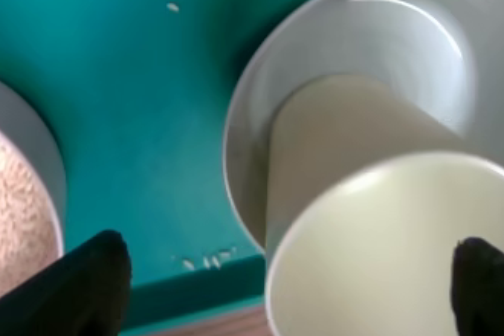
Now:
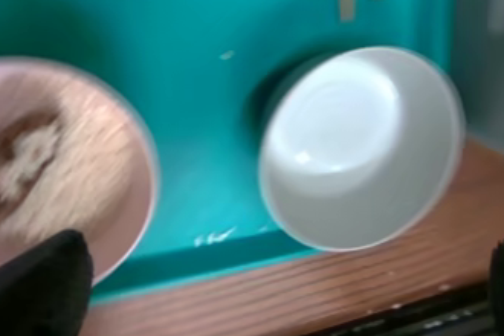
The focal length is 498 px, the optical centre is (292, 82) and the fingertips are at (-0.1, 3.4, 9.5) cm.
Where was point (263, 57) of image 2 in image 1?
[236, 3]
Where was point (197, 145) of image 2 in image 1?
[160, 144]
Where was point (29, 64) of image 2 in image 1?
out of view
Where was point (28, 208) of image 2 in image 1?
out of view
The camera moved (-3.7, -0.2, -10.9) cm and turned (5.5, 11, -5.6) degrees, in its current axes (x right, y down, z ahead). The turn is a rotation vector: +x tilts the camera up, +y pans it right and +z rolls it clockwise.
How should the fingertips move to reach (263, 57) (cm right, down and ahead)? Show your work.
Same point in image 1: (236, 3)
Lens distortion: small
With the camera's turn undone = (236, 3) rotated by (-5.5, -11, 5.6) degrees = (143, 39)
Parallax in x = 143 − 263 = -120 px
Pixels from centre = 143 − 292 = -149 px
Depth = (focal length × move right − pixels from centre × move ahead) ÷ parallax = (498 × (-3.7) − (-149) × (-10.9)) ÷ (-120) = (-1842.6 − 1624.1) ÷ (-120) = -3466.7 ÷ (-120) = 28.9 cm
Right of the camera = (x − centre x) × depth ÷ focal length = (263 − 292) × 28.9 ÷ 498 = -1.7 cm
Down from the camera = (y − centre y) × depth ÷ focal length = (57 − 82) × 28.9 ÷ 498 = -1.5 cm
From the fingertips = (right, down, depth) − fingertips = (-1.7, -1.5, 28.9) − (-0.1, 3.4, 9.5) = (-1.6, -4.9, 19.4) cm
Would the fingertips close on that exact spot? no
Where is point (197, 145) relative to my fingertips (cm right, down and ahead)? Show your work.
Same point in image 1: (160, 144)
Lens distortion: small
With the camera's turn undone = (160, 144) rotated by (-5.5, -11, 5.6) degrees = (39, 181)
Parallax in x = 39 − 197 = -158 px
Pixels from centre = 39 − 292 = -253 px
Depth = (focal length × move right − pixels from centre × move ahead) ÷ parallax = (498 × (-3.7) − (-253) × (-10.9)) ÷ (-158) = (-1842.6 − 2757.7) ÷ (-158) = -4600.3 ÷ (-158) = 29.1 cm
Right of the camera = (x − centre x) × depth ÷ focal length = (197 − 292) × 29.1 ÷ 498 = -5.6 cm
Down from the camera = (y − centre y) × depth ÷ focal length = (145 − 82) × 29.1 ÷ 498 = 3.7 cm
From the fingertips = (right, down, depth) − fingertips = (-5.6, 3.7, 29.1) − (-0.1, 3.4, 9.5) = (-5.5, 0.3, 19.6) cm
Would the fingertips close on that exact spot? no
